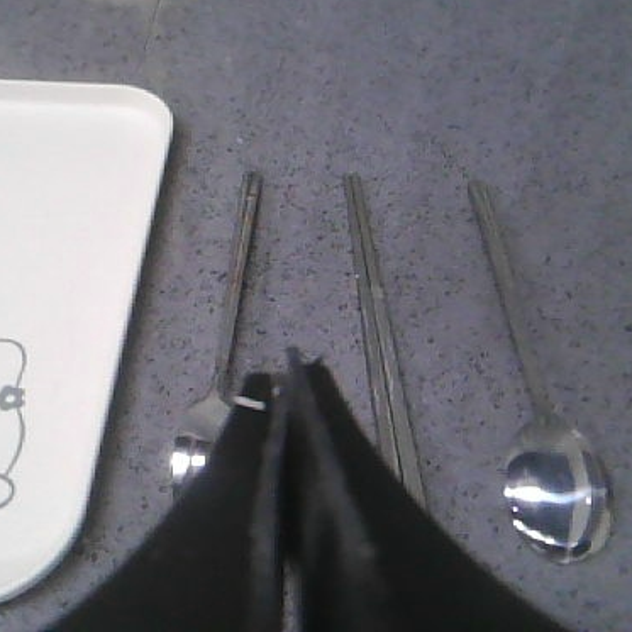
Input: Could you tell me the side and height adjustment to line the gripper up with the spoon at (556, 492) in inches? Reply in plain English.
Output: Slide 3.8 inches right and 5.1 inches down.
Input: What's the forward offset of the spoon at (556, 492) from the fingertips along the tool axis in inches? Reply in plain English.
Output: About 5.8 inches along the axis.
